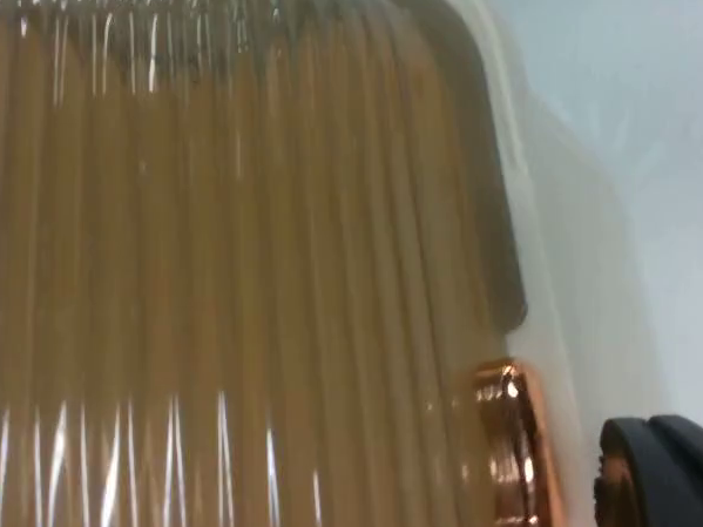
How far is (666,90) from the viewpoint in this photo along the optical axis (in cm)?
30.1

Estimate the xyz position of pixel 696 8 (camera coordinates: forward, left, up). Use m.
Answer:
(0.299, -0.143, 0.105)

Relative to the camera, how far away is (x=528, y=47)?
1.149 ft

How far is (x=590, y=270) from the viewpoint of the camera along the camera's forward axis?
1.004ft

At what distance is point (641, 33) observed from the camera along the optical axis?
0.313 meters

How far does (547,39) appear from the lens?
0.345 m

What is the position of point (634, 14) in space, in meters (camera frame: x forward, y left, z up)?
(0.317, -0.124, 0.109)

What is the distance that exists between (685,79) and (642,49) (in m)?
0.025

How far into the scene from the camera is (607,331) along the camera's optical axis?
296 mm

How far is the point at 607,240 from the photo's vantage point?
0.996 ft

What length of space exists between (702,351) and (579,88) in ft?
0.424

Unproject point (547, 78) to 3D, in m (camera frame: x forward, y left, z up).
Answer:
(0.340, -0.092, 0.087)

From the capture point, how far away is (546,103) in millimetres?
338

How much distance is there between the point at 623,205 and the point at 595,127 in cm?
4.0

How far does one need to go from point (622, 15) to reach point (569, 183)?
0.253ft

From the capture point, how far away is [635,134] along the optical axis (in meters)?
0.306

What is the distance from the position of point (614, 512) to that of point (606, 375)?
190mm
